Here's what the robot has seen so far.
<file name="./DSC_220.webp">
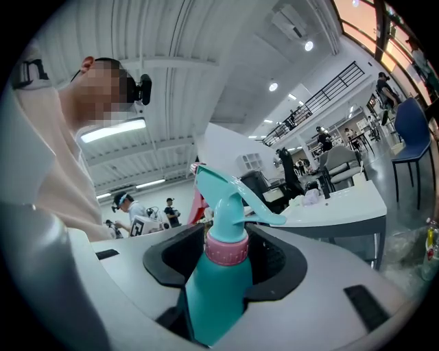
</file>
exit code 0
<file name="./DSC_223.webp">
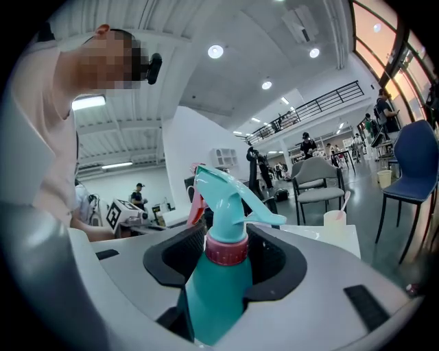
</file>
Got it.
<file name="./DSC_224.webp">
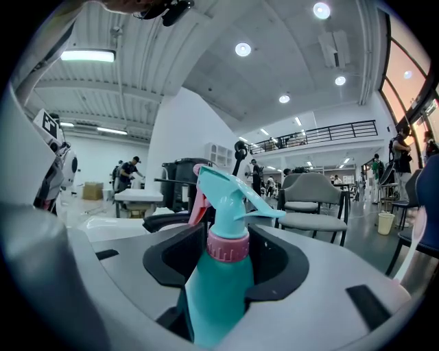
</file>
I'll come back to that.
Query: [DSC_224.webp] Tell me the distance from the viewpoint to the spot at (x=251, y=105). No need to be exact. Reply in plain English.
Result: Along the camera's viewing axis, the spot at (x=251, y=105) is 18 ft out.
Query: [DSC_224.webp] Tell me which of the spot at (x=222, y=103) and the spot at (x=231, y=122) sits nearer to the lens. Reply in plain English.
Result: Checking the spot at (x=222, y=103) against the spot at (x=231, y=122), the one with less depth is the spot at (x=222, y=103).
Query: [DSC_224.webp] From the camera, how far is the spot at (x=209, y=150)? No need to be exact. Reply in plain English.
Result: The spot at (x=209, y=150) has a depth from the camera of 10 ft.
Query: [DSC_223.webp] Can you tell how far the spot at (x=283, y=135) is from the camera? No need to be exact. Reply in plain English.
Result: The range from the camera to the spot at (x=283, y=135) is 16 ft.
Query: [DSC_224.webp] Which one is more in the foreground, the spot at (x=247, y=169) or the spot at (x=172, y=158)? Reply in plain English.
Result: Between the spot at (x=247, y=169) and the spot at (x=172, y=158), the one more in the foreground is the spot at (x=172, y=158).
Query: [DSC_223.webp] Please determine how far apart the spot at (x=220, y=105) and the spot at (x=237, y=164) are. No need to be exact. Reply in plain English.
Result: The straight-line distance between the spot at (x=220, y=105) and the spot at (x=237, y=164) is 15 ft.
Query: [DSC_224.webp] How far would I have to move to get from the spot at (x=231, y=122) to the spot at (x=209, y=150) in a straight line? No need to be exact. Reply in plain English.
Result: Going straight from the spot at (x=231, y=122) to the spot at (x=209, y=150) covers 16 ft.
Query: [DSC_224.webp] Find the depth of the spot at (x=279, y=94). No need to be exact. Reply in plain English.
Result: The spot at (x=279, y=94) sits 14 ft from the camera.
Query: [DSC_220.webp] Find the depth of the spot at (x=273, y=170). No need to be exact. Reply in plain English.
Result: From the lens, the spot at (x=273, y=170) is about 14 ft away.
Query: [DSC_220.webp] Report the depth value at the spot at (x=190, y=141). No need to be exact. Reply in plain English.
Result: Measured from the camera, the spot at (x=190, y=141) is 9 ft away.
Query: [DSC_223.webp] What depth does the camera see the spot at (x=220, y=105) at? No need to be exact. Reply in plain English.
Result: From where the picture was taken, the spot at (x=220, y=105) is about 19 ft away.
